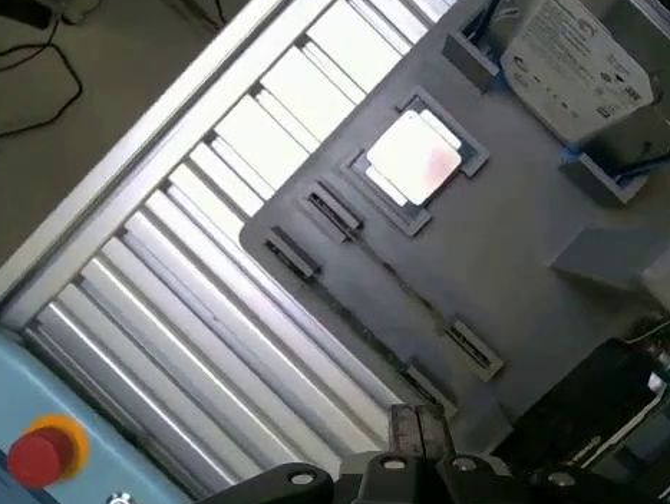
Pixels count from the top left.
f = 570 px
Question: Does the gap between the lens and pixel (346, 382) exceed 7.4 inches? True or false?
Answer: true

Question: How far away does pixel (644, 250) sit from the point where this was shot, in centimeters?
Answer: It's 20.4 centimeters away.

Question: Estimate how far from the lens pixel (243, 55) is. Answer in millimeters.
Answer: Somewhere near 345 millimeters.

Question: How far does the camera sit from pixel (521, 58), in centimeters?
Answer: Close to 26.6 centimeters.

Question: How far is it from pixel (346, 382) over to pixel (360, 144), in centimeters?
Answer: About 14.3 centimeters apart.

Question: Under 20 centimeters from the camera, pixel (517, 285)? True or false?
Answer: false

